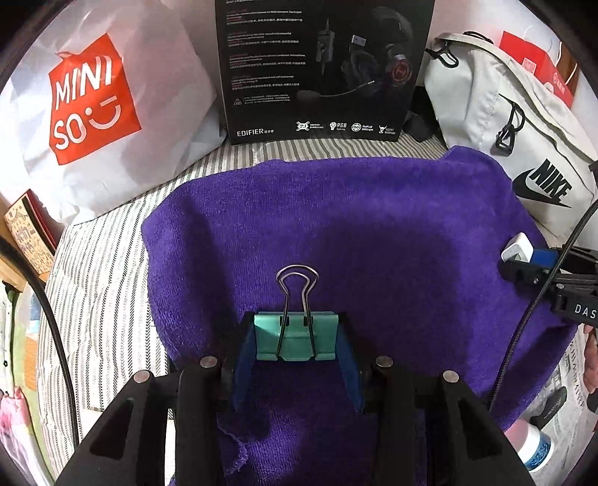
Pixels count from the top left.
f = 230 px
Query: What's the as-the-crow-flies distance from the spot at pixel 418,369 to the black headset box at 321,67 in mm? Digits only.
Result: 258
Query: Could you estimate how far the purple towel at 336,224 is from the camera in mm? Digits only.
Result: 163
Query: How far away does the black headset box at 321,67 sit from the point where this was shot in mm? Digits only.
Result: 161
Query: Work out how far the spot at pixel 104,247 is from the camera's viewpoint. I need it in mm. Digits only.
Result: 157
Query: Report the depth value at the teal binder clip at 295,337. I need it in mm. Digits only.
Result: 108
